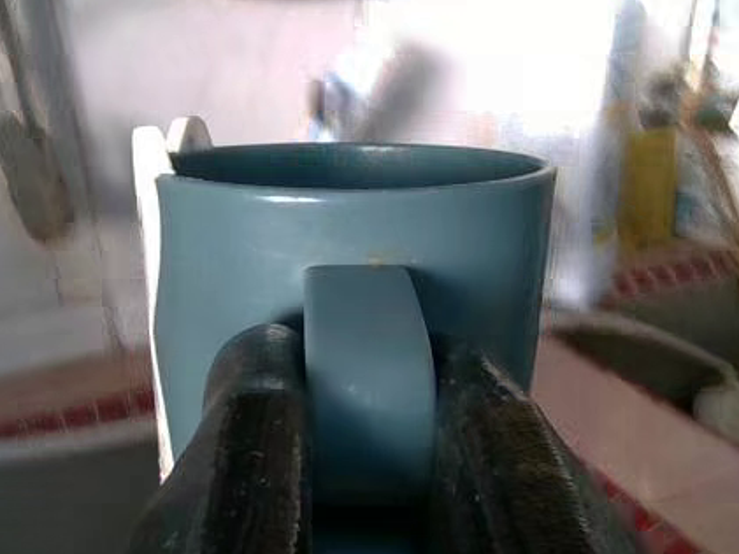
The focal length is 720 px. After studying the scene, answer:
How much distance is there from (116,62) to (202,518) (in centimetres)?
39.2

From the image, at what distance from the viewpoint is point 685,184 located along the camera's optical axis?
0.594 meters

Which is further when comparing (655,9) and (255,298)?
(655,9)

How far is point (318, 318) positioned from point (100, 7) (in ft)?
1.197

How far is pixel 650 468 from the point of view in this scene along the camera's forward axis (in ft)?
1.056

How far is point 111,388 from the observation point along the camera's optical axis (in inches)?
15.75

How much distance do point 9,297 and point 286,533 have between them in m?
0.406

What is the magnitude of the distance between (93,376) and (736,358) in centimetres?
48.5

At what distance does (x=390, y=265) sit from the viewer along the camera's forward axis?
106mm

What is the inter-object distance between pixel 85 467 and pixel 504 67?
34.9cm

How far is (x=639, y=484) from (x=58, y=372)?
0.326m

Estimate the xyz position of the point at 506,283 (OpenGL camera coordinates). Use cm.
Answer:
(2.2, -0.1, -12.0)

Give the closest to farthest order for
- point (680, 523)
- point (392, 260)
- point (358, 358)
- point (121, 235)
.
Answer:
1. point (358, 358)
2. point (392, 260)
3. point (680, 523)
4. point (121, 235)

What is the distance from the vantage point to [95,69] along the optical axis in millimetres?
395

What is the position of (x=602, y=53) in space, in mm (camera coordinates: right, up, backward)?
(133, 128, -426)

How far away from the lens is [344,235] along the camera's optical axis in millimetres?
105

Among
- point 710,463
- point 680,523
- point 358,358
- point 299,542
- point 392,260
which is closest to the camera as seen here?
point 299,542

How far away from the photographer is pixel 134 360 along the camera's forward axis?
1.418ft

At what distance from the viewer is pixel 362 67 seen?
386 millimetres

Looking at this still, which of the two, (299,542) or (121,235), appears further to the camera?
(121,235)

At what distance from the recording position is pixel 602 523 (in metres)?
0.065

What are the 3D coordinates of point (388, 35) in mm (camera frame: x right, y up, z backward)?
(11, 157, -471)
